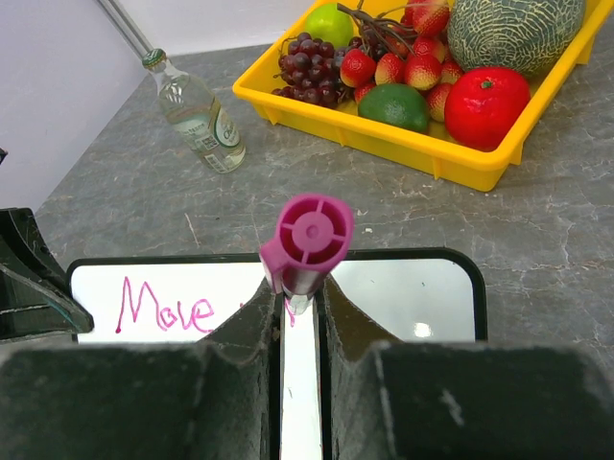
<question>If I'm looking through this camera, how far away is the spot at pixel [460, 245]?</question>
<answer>34 cm</answer>
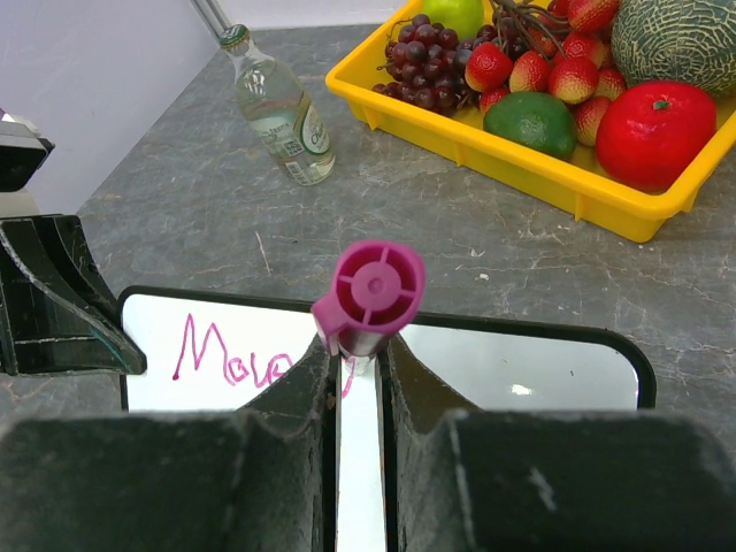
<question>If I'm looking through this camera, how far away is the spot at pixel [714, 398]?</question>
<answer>27 cm</answer>
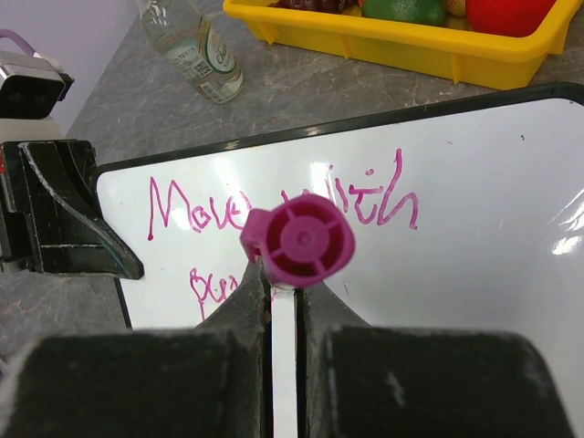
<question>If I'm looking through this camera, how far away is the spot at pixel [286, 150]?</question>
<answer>18 cm</answer>
